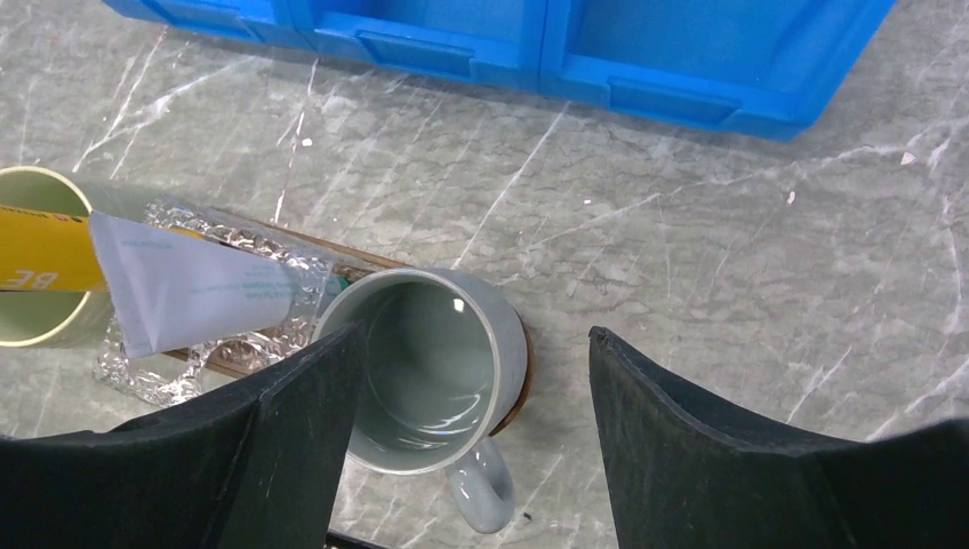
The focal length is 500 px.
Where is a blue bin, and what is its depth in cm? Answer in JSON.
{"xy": [731, 65], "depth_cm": 32.3}
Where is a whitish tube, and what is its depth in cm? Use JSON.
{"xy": [200, 292], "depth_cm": 18.4}
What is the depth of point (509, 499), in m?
0.23
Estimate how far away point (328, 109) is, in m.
0.35
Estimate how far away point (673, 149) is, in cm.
32.6
